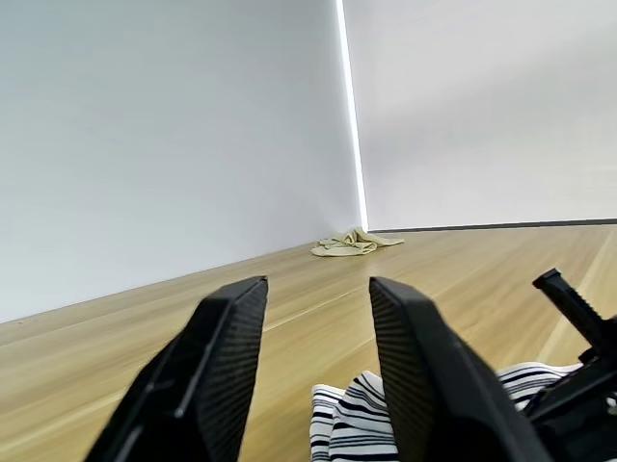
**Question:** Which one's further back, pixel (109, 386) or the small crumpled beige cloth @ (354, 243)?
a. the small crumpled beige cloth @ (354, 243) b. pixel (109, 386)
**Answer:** a

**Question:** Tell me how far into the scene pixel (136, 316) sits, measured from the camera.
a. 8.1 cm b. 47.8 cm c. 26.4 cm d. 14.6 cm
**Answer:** b

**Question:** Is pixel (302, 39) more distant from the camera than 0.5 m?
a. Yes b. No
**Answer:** a

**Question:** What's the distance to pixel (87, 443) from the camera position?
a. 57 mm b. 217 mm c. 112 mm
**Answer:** b

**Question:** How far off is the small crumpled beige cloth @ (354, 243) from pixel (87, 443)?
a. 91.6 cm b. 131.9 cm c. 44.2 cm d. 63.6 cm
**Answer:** d

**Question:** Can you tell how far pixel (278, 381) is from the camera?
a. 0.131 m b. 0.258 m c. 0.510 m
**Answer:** b

